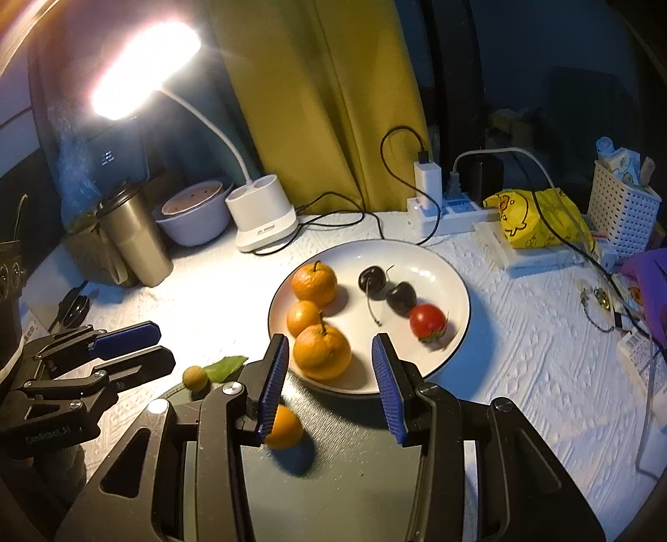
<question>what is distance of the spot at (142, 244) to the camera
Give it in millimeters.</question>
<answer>305 mm or so.</answer>
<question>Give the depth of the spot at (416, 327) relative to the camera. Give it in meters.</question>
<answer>About 0.192 m.</answer>
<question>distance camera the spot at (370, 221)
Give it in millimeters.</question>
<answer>The depth is 374 mm.</answer>
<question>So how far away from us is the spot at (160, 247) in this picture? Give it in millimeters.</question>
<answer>Looks like 341 mm.</answer>
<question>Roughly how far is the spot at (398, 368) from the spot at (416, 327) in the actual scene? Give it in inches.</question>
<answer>It comes to 4.3 in.</answer>
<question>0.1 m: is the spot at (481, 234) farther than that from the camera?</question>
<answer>Yes.</answer>
